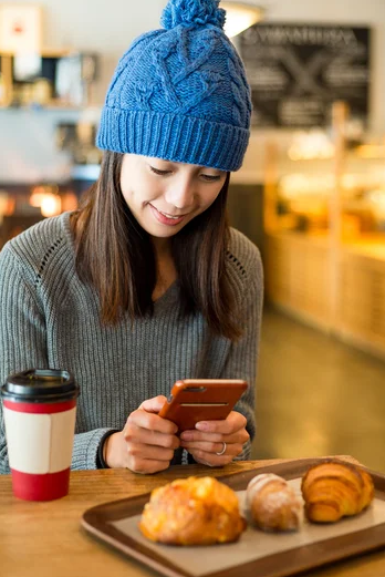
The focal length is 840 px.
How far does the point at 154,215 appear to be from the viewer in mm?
1506

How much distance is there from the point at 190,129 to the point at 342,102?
24.8ft

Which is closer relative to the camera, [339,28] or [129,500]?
[129,500]

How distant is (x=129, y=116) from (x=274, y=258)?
22.5 feet

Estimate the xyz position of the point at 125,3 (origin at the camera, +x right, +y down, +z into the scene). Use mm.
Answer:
(-643, -2729, 8043)

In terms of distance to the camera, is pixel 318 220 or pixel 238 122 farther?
pixel 318 220

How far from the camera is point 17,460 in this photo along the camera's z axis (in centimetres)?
113

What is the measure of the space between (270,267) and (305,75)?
2.02 metres

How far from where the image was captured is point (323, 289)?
7.11 metres

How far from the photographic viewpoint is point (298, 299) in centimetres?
773

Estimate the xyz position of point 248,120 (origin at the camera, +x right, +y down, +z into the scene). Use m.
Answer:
(0.11, -0.32, 1.59)

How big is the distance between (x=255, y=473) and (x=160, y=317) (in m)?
0.52

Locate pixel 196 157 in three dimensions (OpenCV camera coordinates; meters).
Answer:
(0.01, -0.23, 1.48)

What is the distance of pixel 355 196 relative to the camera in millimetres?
7022

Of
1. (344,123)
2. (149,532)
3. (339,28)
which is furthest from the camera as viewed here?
(339,28)

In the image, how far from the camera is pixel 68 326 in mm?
1603

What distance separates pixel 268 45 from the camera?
8452 millimetres

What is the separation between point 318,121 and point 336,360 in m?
3.55

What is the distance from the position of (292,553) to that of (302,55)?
318 inches

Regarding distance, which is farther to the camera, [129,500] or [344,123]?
[344,123]

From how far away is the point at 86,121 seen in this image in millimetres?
7984

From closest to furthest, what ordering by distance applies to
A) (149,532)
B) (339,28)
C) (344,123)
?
(149,532) < (344,123) < (339,28)

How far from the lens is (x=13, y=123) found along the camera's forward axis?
7.88 m
